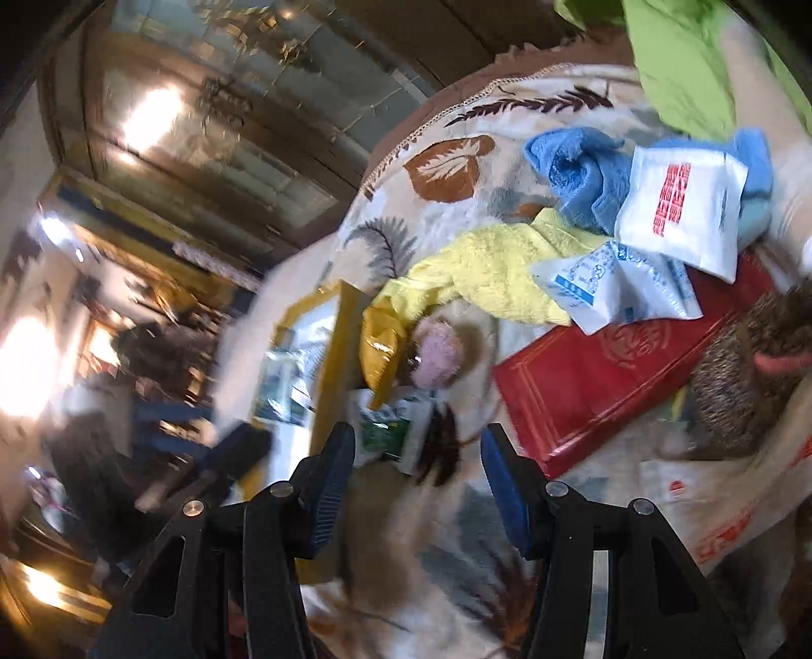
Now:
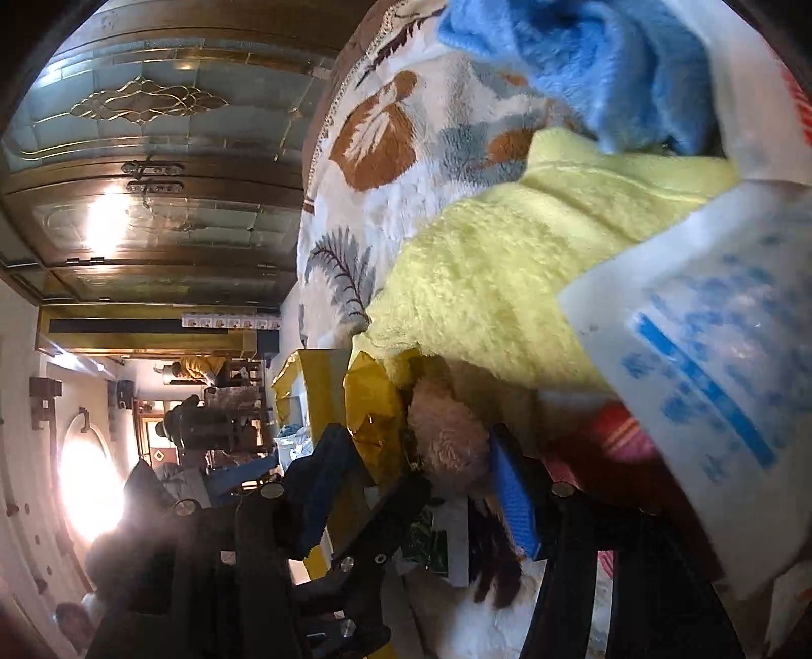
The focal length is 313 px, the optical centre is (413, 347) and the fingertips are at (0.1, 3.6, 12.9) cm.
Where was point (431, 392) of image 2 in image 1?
[438, 320]
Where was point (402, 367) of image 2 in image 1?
[424, 302]
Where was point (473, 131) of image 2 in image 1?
[514, 194]
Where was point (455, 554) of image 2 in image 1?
[409, 448]
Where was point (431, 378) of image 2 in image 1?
[434, 317]
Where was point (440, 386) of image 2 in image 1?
[443, 319]
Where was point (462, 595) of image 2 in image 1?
[404, 483]
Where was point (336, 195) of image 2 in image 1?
[398, 194]
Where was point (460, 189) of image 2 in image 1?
[494, 222]
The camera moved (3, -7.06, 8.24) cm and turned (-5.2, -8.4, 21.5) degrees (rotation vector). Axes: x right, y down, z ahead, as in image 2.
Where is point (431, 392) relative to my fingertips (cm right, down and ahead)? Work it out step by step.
Same point in image 1: (438, 320)
Lens distortion: small
Corrected for the turn = (438, 320) rotated by (5.2, 8.4, -21.5) degrees = (467, 275)
Shift in y = 275 - 392 = -117 px
Pixels from centre = 275 - 347 = -72 px
Depth = (focal length * move down - pixels from centre * move ahead) / shift = (313 * (-7.06) - (-72) * 8.24) / (-117) = (-2209.78 - (-593.28)) / (-117) = -1616.5 / (-117) = 13.8 cm
Right of the camera = (x - centre x) * depth / focal length = (431 - 413) * 13.8 / 313 = 0.8 cm
Down from the camera = (y - centre y) * depth / focal length = (392 - 347) * 13.8 / 313 = 2.0 cm
Offset = (right, down, depth) - fingertips = (0.8, 2.0, 13.8) - (0.1, 3.6, 12.9) = (0.7, -1.6, 0.9) cm
Would closing now pinch that exact spot? maybe
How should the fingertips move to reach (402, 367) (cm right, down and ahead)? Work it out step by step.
Same point in image 1: (424, 302)
Lens distortion: small
Corrected for the turn = (424, 302) rotated by (5.2, 8.4, -21.5) degrees = (447, 263)
Shift in y = 263 - 367 = -104 px
Pixels from centre = 263 - 347 = -84 px
Depth = (focal length * move down - pixels from centre * move ahead) / shift = (313 * (-7.06) - (-84) * 8.24) / (-104) = (-2209.78 - (-692.16)) / (-104) = -1517.62 / (-104) = 14.6 cm
Right of the camera = (x - centre x) * depth / focal length = (402 - 413) * 14.6 / 313 = -0.5 cm
Down from the camera = (y - centre y) * depth / focal length = (367 - 347) * 14.6 / 313 = 0.9 cm
Offset = (right, down, depth) - fingertips = (-0.5, 0.9, 14.6) - (0.1, 3.6, 12.9) = (-0.6, -2.7, 1.7) cm
Would closing now pinch that exact spot? no
